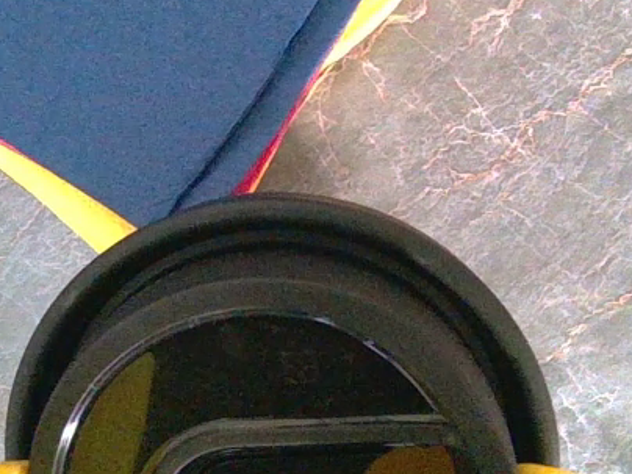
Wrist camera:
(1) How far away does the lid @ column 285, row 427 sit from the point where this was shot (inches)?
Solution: 3
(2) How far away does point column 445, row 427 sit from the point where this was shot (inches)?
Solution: 3
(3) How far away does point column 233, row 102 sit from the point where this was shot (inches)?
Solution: 5
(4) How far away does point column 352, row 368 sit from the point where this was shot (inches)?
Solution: 3
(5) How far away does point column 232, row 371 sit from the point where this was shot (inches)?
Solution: 3
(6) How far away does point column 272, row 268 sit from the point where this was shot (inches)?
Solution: 3
